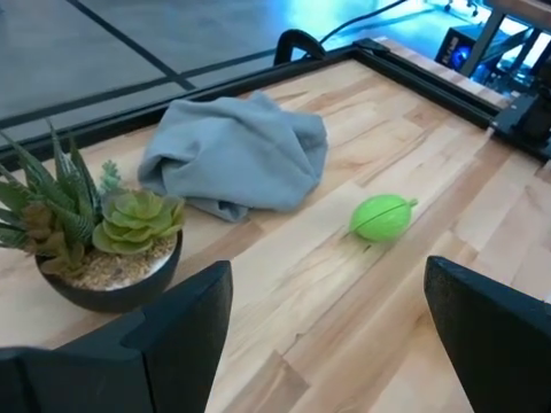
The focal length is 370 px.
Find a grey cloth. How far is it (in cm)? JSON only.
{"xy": [237, 150], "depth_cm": 39.2}
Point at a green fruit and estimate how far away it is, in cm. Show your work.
Location: (382, 213)
Edges: (355, 211), (409, 224)
Size in pixels = sqrt((409 - 355)^2 + (224 - 211)^2) = 56 px
True size: about 5.8 cm
Depth = focal length * true size / size in pixels = 370 * 5.8 / 56 = 38.3 cm
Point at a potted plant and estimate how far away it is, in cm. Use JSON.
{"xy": [99, 235], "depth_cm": 26.4}
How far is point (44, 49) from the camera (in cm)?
218.6
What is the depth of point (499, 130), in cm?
63.4
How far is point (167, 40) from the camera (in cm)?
255.7
